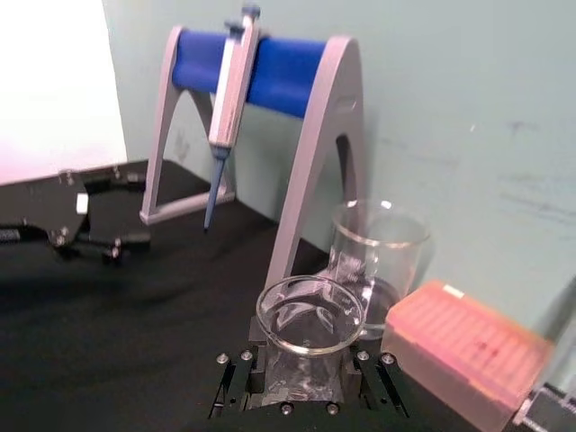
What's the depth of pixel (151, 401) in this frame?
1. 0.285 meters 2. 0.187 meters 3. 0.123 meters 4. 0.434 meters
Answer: 1
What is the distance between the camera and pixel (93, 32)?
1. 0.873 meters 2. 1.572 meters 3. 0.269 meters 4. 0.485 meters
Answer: 1
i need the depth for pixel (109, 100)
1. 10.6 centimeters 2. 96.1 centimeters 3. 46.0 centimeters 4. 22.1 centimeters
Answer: 2
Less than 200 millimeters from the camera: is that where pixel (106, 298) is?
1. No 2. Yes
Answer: 1
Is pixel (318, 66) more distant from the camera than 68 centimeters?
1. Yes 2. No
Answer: 2
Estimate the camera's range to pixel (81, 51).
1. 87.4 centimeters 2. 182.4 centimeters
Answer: 1
